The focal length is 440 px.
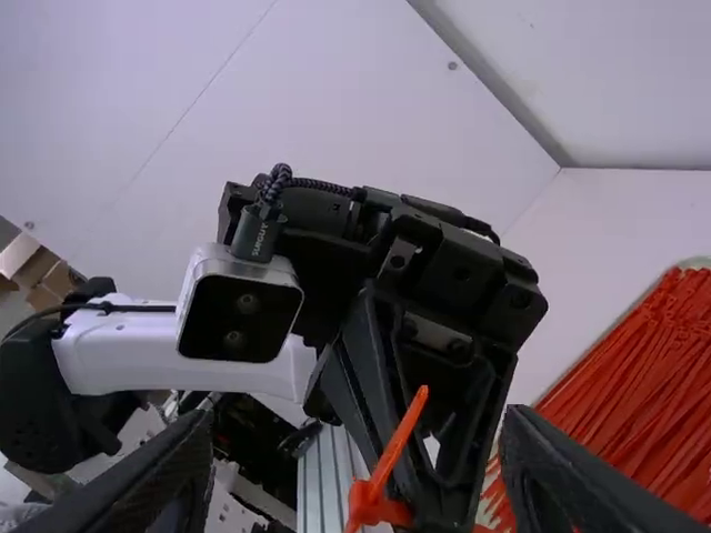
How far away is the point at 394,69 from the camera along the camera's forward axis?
0.800 metres

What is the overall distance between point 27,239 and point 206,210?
243.5cm

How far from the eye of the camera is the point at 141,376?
0.301 metres

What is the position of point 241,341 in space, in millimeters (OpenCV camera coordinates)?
(-46, 28, 173)

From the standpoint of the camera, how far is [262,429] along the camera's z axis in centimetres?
217.0

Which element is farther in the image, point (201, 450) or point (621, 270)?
point (621, 270)

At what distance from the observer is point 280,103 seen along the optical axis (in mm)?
790

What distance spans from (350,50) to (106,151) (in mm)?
475

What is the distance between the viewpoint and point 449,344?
16.5cm

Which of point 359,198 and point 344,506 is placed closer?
point 359,198

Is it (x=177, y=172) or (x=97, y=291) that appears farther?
(x=177, y=172)

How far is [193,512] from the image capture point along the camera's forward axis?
8.4 cm

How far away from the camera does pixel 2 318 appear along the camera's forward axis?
2.706 meters

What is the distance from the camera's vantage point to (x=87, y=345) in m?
0.289

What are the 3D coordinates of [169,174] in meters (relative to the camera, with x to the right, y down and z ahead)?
(-0.344, -0.178, 0.795)

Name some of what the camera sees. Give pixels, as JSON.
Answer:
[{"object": "tie", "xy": [394, 445]}]

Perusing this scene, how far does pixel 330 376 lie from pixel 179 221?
2.398 ft

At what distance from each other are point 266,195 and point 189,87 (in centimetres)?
72.4
